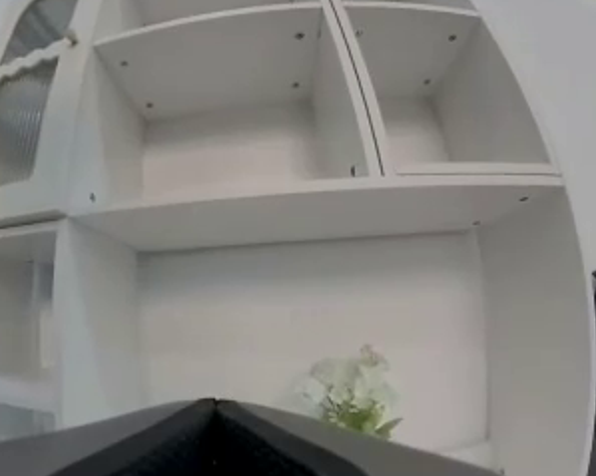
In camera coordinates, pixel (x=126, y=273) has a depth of 48.8 centimeters.
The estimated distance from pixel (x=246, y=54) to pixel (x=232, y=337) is 53.1 centimeters.
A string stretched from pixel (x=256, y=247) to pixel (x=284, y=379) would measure 25.7 centimeters.
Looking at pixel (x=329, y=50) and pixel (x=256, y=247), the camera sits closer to pixel (x=329, y=50).
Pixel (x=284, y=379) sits 52.9 centimeters from the camera.
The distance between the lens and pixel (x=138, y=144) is 58.4 centimeters.
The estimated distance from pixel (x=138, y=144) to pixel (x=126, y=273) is 29.4 centimeters.
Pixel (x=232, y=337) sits 54.1 centimeters from the camera.
